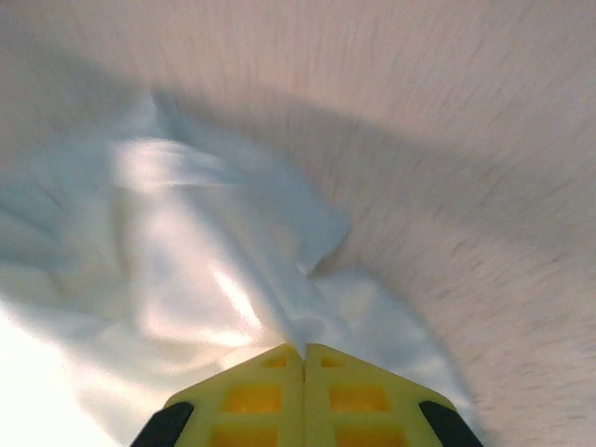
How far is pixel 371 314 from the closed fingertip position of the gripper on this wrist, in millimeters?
146

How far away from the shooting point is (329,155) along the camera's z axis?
25.4 cm

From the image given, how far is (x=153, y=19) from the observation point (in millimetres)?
295

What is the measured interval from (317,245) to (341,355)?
0.16m

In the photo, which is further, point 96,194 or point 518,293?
point 96,194

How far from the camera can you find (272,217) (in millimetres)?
234

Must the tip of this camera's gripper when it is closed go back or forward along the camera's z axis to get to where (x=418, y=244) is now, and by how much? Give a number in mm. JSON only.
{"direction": "forward", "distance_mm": 143}

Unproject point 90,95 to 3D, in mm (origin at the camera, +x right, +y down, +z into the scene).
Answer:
(-170, -107, 293)

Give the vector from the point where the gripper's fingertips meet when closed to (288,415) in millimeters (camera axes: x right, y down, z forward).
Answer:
(-3, -3, -33)

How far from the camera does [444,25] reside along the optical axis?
0.835 ft

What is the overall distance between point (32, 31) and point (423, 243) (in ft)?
1.21

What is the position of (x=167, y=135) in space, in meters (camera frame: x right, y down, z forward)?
(-0.098, -0.068, 0.270)

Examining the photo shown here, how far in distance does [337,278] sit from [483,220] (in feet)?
0.33

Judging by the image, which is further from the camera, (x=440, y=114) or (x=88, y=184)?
(x=88, y=184)

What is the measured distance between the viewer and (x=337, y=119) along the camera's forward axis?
25.7 centimetres

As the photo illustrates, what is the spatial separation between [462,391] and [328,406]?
0.19 m

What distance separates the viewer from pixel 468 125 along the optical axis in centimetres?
24.2

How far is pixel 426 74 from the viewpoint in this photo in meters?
0.25

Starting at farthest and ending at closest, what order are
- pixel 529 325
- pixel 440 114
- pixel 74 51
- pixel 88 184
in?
pixel 74 51 > pixel 88 184 > pixel 440 114 > pixel 529 325

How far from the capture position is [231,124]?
0.27 metres

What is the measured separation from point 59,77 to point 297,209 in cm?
23.6

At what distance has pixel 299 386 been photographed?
0.07 meters

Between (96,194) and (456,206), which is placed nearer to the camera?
(456,206)

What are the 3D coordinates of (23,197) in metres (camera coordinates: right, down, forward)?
(-0.207, -0.022, 0.270)

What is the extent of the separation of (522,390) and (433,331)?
0.196ft

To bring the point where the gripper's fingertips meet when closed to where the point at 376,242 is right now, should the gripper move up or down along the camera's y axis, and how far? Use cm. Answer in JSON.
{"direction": "up", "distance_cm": 2.5}

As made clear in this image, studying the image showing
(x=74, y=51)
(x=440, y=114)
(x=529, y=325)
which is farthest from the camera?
(x=74, y=51)
